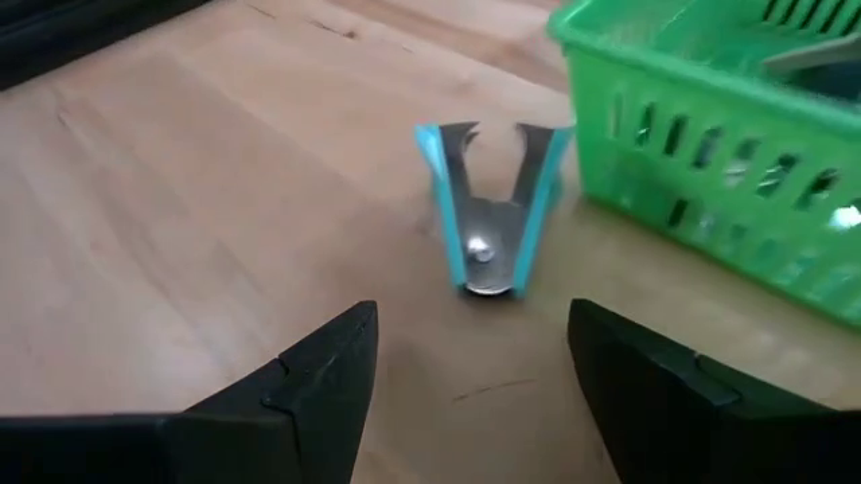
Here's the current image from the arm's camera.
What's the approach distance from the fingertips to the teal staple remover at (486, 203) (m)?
0.043

